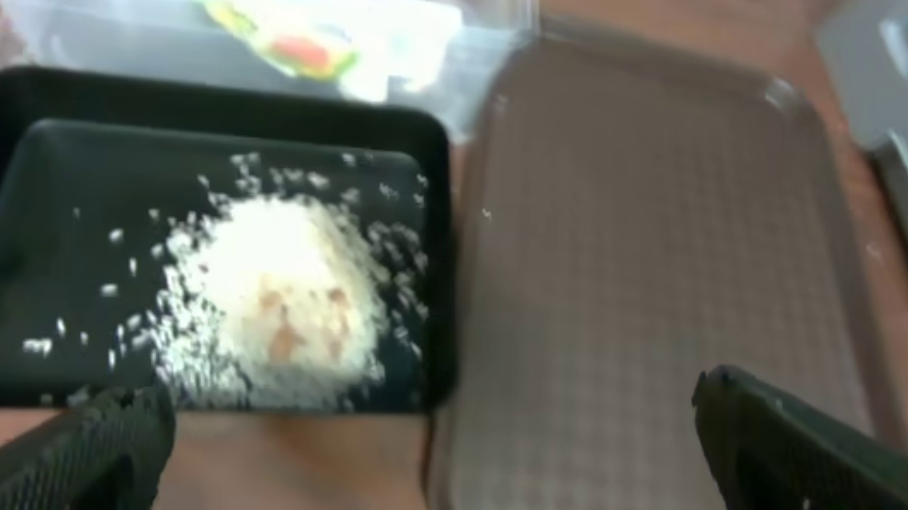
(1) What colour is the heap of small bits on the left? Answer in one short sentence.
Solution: The heap is mostly white.
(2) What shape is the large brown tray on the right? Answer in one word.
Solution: Rectangular
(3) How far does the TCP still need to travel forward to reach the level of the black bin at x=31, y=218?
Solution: Roughly 205 mm.
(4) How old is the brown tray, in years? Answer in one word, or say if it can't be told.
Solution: Unknown
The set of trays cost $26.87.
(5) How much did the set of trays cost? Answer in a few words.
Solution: It cost $26.87.
